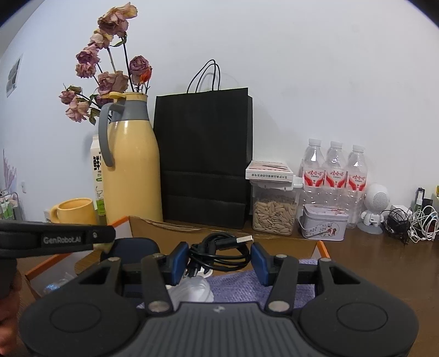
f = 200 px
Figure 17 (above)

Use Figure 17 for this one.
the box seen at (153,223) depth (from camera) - 33.0 cm
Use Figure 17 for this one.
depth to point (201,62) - 50.7 cm
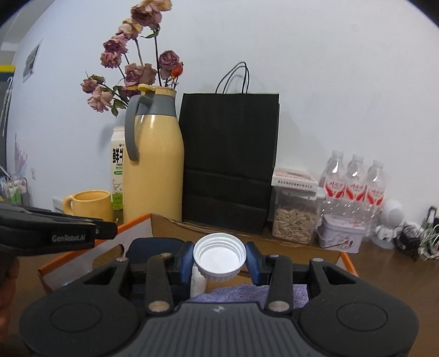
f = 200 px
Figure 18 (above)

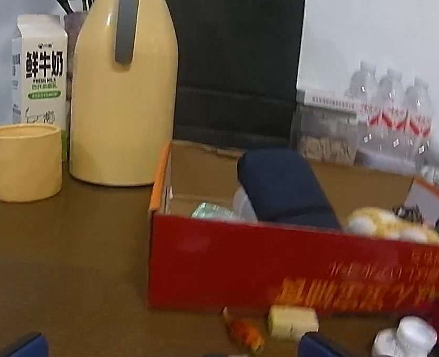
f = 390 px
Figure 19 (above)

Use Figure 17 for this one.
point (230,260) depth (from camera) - 14.5 cm
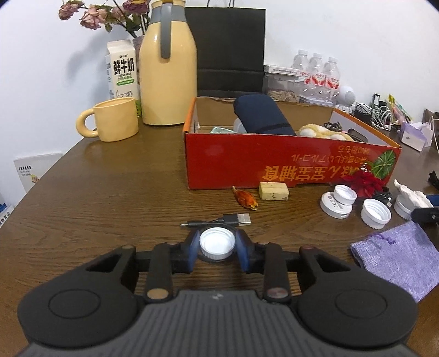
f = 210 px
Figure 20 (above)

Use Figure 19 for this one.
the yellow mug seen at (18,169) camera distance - 39.1 cm
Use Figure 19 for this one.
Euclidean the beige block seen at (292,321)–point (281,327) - 0.9 cm
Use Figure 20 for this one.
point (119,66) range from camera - 42.2 cm
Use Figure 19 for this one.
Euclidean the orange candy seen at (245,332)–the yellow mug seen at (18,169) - 30.7 cm
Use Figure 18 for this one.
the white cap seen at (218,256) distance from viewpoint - 13.7 cm
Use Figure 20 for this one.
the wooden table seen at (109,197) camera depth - 22.3 cm
